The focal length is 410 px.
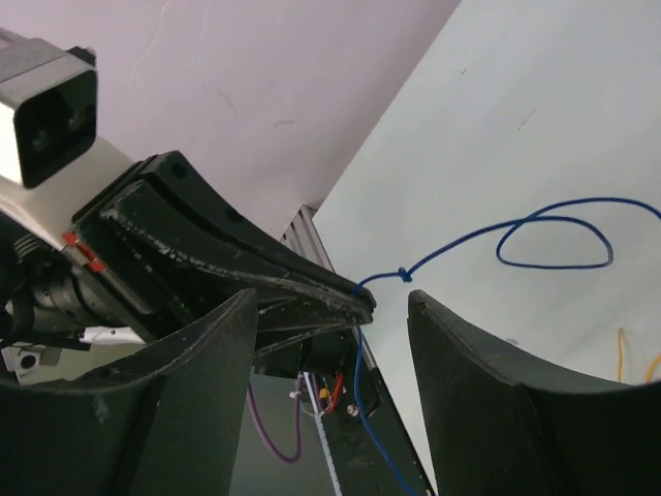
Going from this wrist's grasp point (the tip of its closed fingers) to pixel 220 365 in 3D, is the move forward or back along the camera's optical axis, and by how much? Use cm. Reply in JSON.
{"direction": "back", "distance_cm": 5.2}

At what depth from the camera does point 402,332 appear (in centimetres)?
47.3

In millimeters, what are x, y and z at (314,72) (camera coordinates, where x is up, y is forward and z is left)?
(271, 614, 32)

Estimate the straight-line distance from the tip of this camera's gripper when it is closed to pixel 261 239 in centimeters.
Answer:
6.1

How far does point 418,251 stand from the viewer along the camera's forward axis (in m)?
0.491

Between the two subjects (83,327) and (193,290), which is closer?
(193,290)

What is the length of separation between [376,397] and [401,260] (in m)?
0.166

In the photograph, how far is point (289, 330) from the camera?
7.96 inches

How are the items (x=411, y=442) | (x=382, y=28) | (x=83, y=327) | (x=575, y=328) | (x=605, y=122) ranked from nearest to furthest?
(x=83, y=327), (x=575, y=328), (x=605, y=122), (x=411, y=442), (x=382, y=28)

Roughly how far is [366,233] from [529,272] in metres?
0.256

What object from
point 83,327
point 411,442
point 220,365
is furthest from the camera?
point 411,442

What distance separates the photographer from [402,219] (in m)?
0.530

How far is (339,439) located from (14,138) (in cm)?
46.5

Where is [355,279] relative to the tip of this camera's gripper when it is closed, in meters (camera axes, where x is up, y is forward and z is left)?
(-0.024, 0.425, -0.030)

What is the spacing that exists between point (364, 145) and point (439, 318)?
583 mm

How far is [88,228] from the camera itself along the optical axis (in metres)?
0.159

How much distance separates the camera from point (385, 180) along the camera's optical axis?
582 millimetres

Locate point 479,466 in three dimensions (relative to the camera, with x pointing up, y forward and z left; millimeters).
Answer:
(-40, 75, -27)

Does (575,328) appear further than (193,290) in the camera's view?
Yes

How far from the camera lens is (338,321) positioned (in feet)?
0.641

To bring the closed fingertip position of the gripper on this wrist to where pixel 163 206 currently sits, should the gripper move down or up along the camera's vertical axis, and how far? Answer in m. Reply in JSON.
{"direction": "up", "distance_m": 0.036}

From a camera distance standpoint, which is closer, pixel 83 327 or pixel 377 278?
pixel 83 327

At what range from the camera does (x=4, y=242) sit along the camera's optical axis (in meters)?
0.191

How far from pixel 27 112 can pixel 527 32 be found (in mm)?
494

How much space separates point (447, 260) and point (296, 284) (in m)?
0.301

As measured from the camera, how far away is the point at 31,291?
8.57 inches

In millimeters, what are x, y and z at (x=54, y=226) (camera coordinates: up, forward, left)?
(10, 162, 114)
